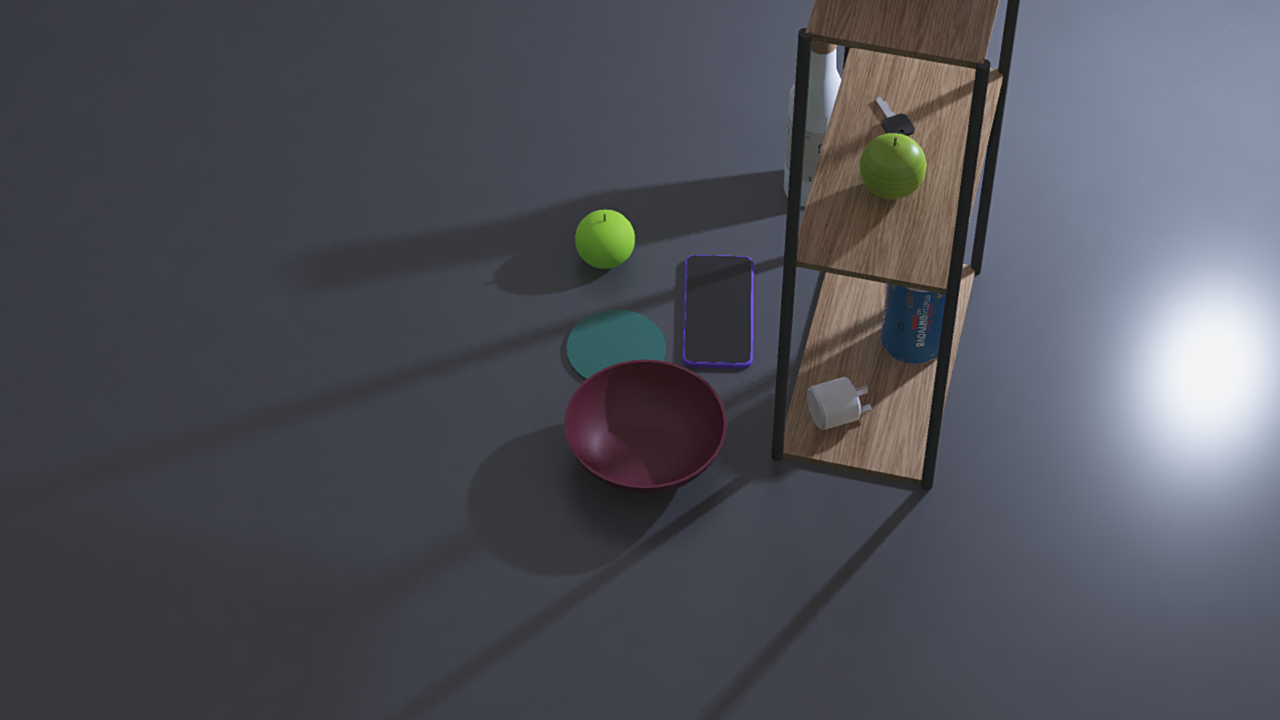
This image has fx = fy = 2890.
[request] What's the depth to the bowl at pixel (645, 426)?
[reply] The camera is 2.89 m from the bowl at pixel (645, 426).
[request] Work out how far the surface at (603, 218) is from the camera's viewpoint.
[reply] Close to 2.99 m.
[request] Tell me how far into the scene the surface at (108, 23) sits, measured from the camera.
[reply] 3.25 m.
[request] Would the key at pixel (895, 121) be more than 5 m from the camera in this shot? (yes/no)
[reply] no
[request] In three-dimensional space, how far apart are the key at pixel (895, 121) and the phone at pixel (718, 312)?
[reply] Approximately 0.33 m.
[request] In this photo, does the coaster at pixel (613, 341) lie less than 5 m from the point the shot was taken from? (yes/no)
[reply] yes
